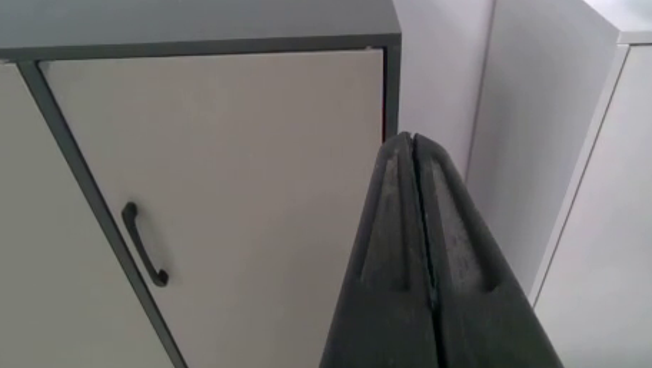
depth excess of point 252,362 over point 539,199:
13 cm
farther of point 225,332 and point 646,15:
Point 225,332
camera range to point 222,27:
34 cm
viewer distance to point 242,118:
36 cm
